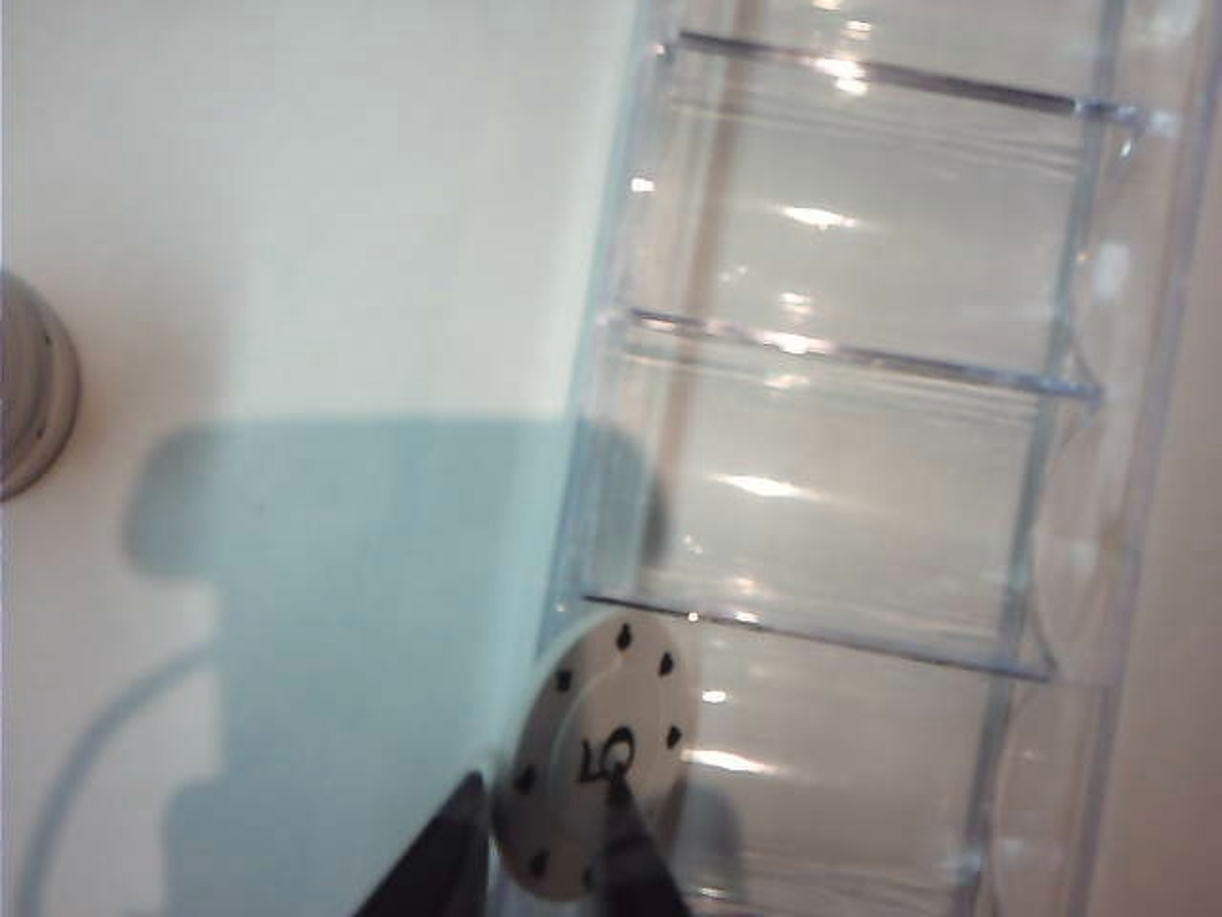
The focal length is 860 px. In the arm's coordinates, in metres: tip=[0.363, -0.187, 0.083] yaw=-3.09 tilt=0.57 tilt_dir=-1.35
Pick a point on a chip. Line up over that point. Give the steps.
Chip: pixel (592, 776)
Where the gripper would land: (555, 784)
Offset right in the image ≈ 0.003 m
Offset up in the image ≈ -0.001 m
Image right, in the arm's axes = (cos(yaw), sin(yaw)) = (cos(-3.09), sin(-3.09)) = (-0.999, -0.052)
Image up, in the arm's axes = (-sin(yaw), cos(yaw)) = (0.052, -0.999)
Move = offset right · image right + offset up · image up = 0.003 · (-0.999, -0.052) + (-0.001) · (0.052, -0.999) = (-0.003, 0.001) m
Goal = tip + move = (0.363, -0.187) + (-0.003, 0.001) = (0.360, -0.186) m
Distance to move = √((-0.003)² + 0.001²) = 0.003 m
Lined up before the move (within 0.02 m)? 0.003 < 0.02, so yes
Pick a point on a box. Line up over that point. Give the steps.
Box: pixel (858, 478)
Where the gripper would land: (555, 784)
Offset right in the image ≈ 0.040 m
Offset up in the image ≈ 0.039 m
Image right, in the arm's axes = (cos(yaw), sin(yaw)) = (cos(-3.09), sin(-3.09)) = (-0.999, -0.052)
Image up, in the arm's axes = (-sin(yaw), cos(yaw)) = (0.052, -0.999)
Move = offset right · image right + offset up · image up = 0.040 · (-0.999, -0.052) + 0.039 · (0.052, -0.999) = (-0.038, -0.041) m
Goal = tip + move = (0.363, -0.187) + (-0.038, -0.041) = (0.325, -0.228) m
Distance to move = √((-0.038)² + (-0.041)²) = 0.056 m
Lined up before the move (within 0.02 m)? 0.056 ≥ 0.02, so no
